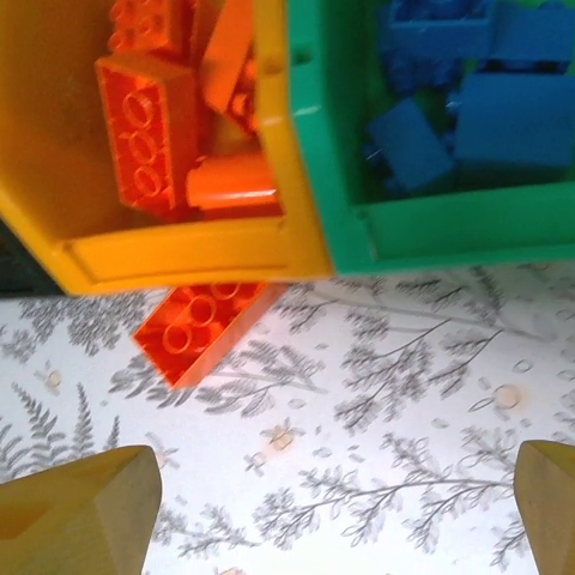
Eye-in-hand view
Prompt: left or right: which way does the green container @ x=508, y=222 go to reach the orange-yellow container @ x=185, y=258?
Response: Left

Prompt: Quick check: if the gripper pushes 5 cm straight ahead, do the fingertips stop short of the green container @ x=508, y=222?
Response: Yep

